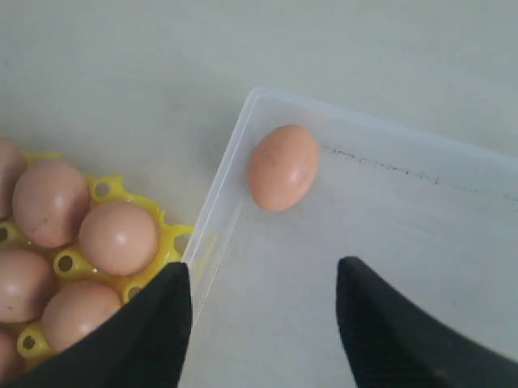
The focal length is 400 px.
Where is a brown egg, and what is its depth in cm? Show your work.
Location: (283, 166)
Edges: (268, 210), (297, 125)
Size in the image = sqrt((297 - 268)^2 + (210 - 125)^2) = 90 px
Actual size: about 5.6 cm
Depth = focal length * actual size / size in the image = 400 * 5.6 / 90 = 24.9 cm
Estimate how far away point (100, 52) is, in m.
0.32
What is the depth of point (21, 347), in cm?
23.0
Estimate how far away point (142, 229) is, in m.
0.23
